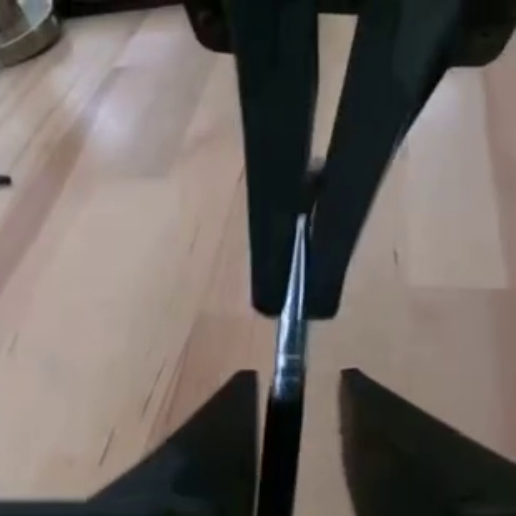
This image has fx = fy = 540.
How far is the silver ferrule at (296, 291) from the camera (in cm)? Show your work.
Physical size ≈ 3.1 cm
Edge pixels: (287, 397), (304, 215)
Size in pixels = √((304 − 287)² + (397 − 215)²) = 183 px
Depth = focal length × physical size / size in pixels = 540 × 3.1 / 183 = 9.1 cm
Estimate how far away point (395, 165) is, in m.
0.290
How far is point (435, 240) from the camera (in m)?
0.250
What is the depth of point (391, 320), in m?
0.225
